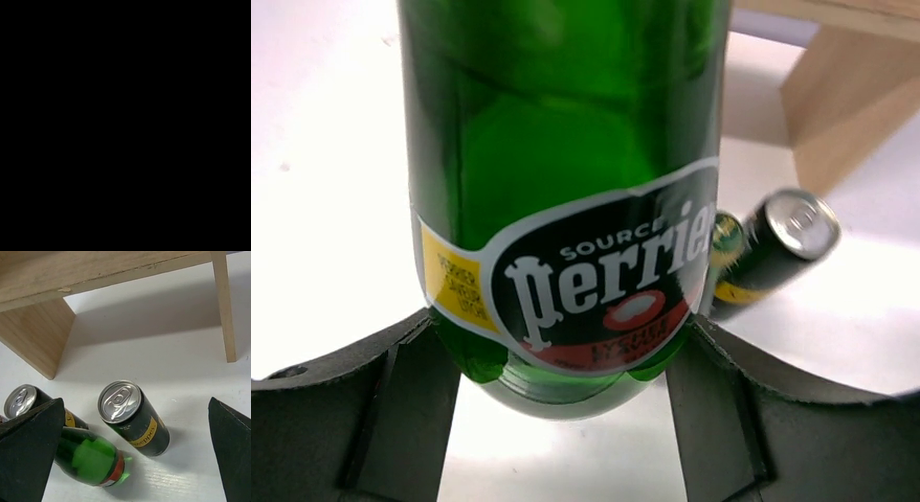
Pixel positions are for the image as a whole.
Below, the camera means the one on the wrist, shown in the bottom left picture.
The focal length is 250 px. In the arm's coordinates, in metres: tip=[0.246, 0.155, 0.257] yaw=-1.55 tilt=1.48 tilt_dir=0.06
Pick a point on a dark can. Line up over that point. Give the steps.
Dark can: pixel (132, 417)
Spot straight below the gripper: (208, 483)
Error right in the image ~ -0.052 m
Error up in the image ~ 0.047 m
Image right, in the arm's axes = (cos(yaw), sin(yaw)) = (cos(-1.55), sin(-1.55)) = (0.021, -1.000)
Image up, in the arm's axes = (-sin(yaw), cos(yaw)) = (1.000, 0.021)
Move = error right * image right + error up * image up = -0.052 * (0.021, -1.000) + 0.047 * (1.000, 0.021) = (0.046, 0.053) m
Goal = tip + move = (0.246, 0.155) + (0.046, 0.053) = (0.292, 0.208) m
Distance to move = sqrt(0.046**2 + 0.053**2) = 0.070 m
Lined up already (within 0.02 m)? 0.070 >= 0.02, so no
